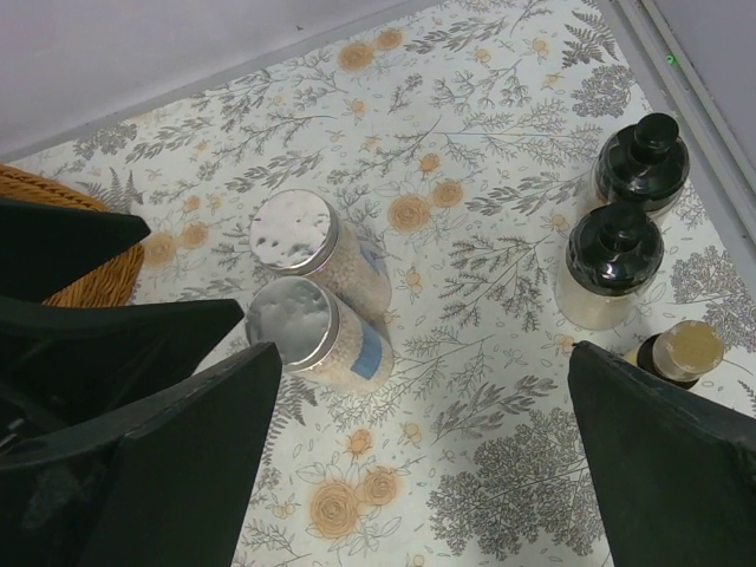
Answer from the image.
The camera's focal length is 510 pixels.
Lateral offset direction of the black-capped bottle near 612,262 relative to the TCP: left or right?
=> Right for the black-capped bottle near 612,262.
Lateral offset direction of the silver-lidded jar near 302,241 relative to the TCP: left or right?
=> Left for the silver-lidded jar near 302,241.
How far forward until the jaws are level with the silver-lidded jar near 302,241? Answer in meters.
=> Around 0.146 m to go.
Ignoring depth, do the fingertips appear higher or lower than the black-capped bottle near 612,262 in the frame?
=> In the frame, the fingertips appear lower than the black-capped bottle near 612,262.
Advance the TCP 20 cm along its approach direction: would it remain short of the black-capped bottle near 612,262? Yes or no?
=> No
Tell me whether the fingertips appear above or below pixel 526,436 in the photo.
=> In the photo, the fingertips are above pixel 526,436.
